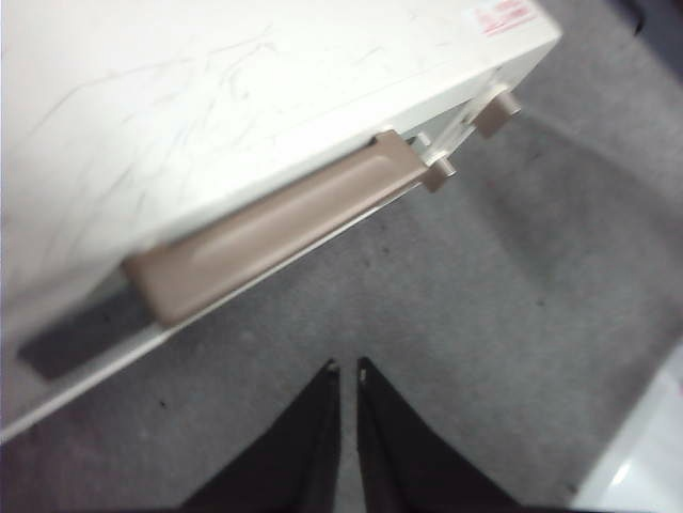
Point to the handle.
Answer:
[272, 229]

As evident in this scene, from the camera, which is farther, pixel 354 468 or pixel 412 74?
pixel 354 468

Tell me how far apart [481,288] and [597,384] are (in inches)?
5.59

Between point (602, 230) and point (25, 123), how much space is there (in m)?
0.550

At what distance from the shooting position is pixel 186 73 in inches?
7.29

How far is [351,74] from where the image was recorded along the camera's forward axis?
8.48 inches

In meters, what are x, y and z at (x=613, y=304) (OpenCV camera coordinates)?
(0.274, 0.049, 0.507)

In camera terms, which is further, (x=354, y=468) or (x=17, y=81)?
(x=354, y=468)

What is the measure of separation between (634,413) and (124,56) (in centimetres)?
50.4

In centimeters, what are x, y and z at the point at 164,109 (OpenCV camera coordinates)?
(-6.7, -5.3, 17.6)

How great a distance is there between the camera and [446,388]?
1.312 feet

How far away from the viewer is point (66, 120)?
161mm

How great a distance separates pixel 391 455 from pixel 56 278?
0.391 ft

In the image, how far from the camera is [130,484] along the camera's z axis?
0.980 feet

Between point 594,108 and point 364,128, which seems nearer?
point 364,128

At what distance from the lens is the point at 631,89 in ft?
2.241

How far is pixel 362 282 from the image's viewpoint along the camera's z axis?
1.347 ft

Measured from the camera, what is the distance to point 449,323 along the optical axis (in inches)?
16.75
